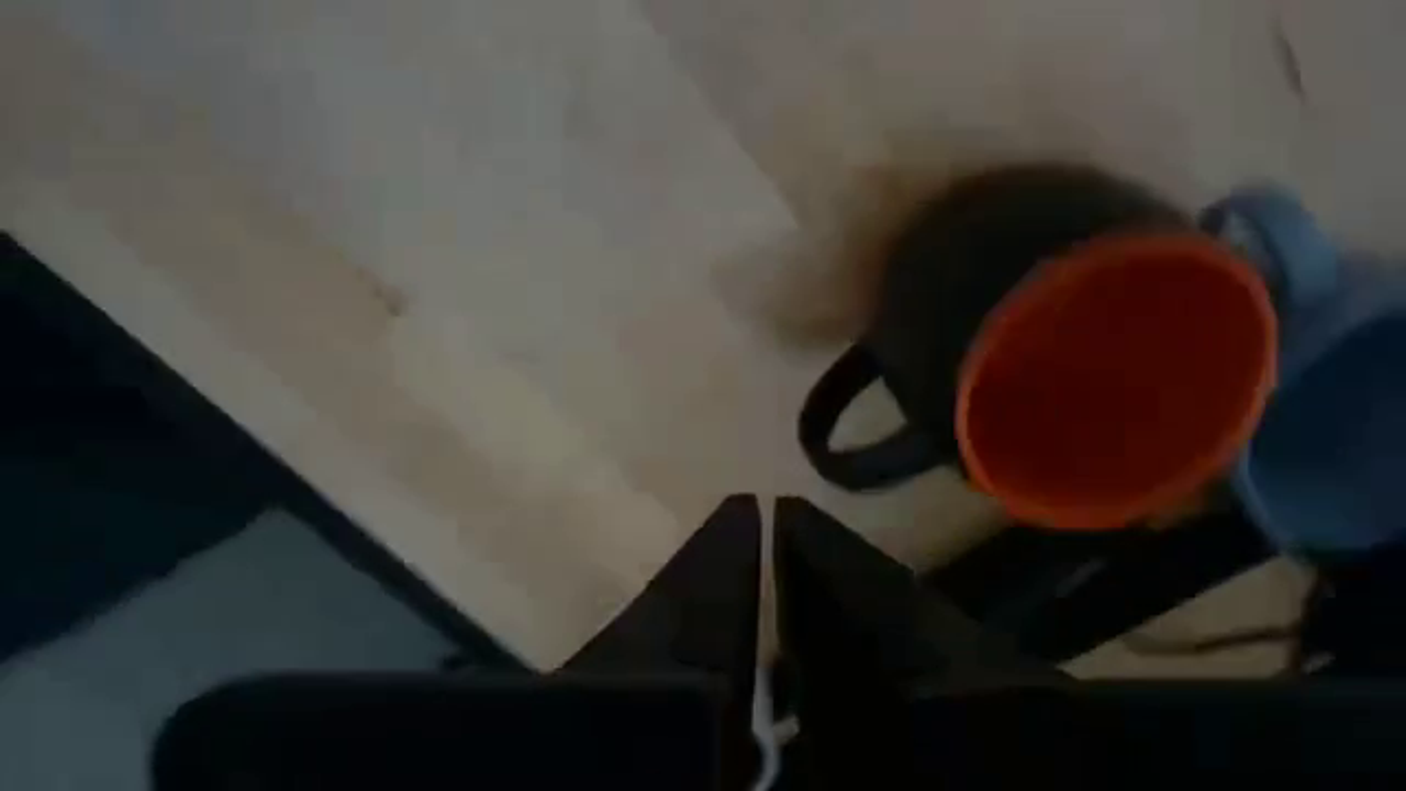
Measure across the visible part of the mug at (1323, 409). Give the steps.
Real span: about 13.5 cm
Edge pixels: (1297, 202), (1341, 551)
Span in pixels = sqrt((1341 - 1297)^2 + (551 - 202)^2) = 352 px
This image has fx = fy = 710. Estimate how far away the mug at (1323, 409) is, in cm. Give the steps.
Distance = focal length * real span / span in pixels = 710 * 13.5 / 352 = 27.2 cm
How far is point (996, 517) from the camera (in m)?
0.338
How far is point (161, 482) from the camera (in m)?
0.334
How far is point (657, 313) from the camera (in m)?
0.297
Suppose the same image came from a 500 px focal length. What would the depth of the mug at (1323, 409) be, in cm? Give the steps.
Distance = focal length * real span / span in pixels = 500 * 13.5 / 352 = 19.2 cm
